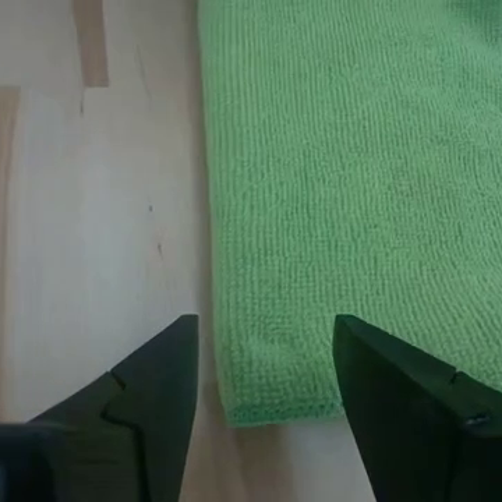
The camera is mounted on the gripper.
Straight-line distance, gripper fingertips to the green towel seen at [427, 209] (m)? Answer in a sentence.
Right now, the green towel seen at [427, 209] is 0.081 m from the gripper tips.
